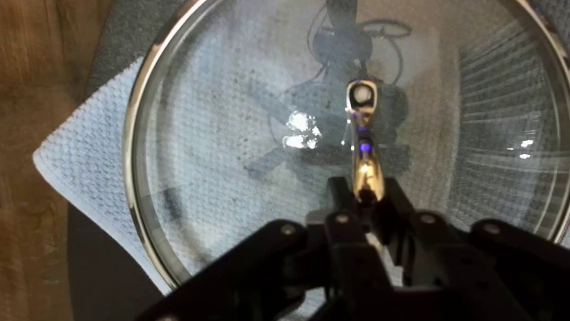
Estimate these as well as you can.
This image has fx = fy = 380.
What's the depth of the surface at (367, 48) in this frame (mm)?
216
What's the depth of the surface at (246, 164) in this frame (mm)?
245
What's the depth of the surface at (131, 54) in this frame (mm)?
237
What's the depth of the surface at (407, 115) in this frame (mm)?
227
